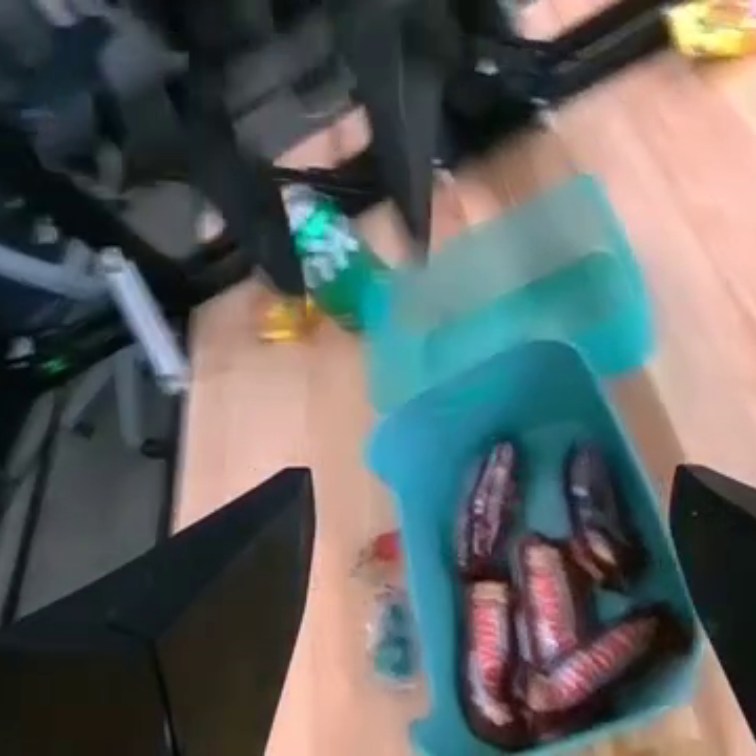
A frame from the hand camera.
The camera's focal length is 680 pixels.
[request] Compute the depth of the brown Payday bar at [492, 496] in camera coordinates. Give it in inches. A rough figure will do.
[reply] 16 inches
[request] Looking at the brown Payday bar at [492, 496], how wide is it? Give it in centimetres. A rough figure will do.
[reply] 3 centimetres
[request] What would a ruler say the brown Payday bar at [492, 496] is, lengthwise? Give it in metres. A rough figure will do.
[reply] 0.08 metres
